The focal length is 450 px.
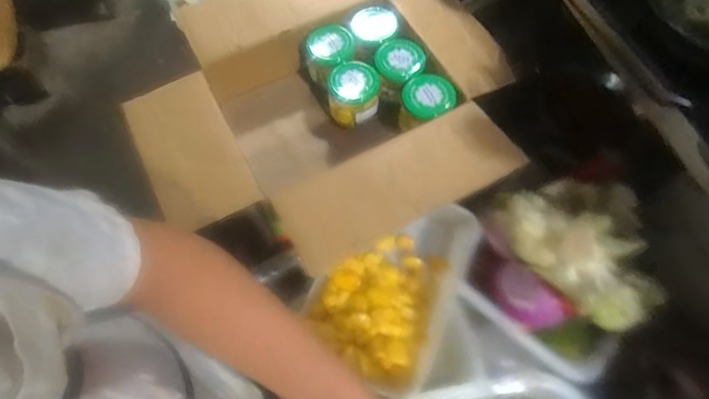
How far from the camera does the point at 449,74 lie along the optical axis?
62.5 cm

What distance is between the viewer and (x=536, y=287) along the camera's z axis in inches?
24.75

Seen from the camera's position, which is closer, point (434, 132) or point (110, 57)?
point (434, 132)

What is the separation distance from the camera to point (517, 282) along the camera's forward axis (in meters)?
0.64

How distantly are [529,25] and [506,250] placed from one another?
53.0cm

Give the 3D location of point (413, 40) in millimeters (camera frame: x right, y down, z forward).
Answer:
(84, -230, 638)

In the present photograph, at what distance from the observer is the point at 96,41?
1.98m

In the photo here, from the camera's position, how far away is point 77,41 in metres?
1.96

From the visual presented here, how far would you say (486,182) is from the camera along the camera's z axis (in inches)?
21.37

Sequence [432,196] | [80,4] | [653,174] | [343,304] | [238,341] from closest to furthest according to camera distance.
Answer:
[238,341], [432,196], [343,304], [653,174], [80,4]

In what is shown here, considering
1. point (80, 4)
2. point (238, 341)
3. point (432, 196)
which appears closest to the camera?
point (238, 341)

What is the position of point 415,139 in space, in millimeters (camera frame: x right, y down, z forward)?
(77, -77, 571)

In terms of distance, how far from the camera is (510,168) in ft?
1.79

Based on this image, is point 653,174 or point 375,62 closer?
point 375,62

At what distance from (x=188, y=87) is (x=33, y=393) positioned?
453mm

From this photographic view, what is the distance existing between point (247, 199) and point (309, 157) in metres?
0.16

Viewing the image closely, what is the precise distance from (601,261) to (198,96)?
1.795 feet

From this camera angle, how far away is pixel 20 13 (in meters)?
1.82

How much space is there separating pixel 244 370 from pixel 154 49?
2.00 meters

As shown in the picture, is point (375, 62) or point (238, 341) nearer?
point (238, 341)

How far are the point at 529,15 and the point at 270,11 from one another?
57.7 cm

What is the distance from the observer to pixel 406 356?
0.60m

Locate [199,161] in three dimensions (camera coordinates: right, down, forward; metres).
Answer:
(-0.203, -0.050, 0.581)
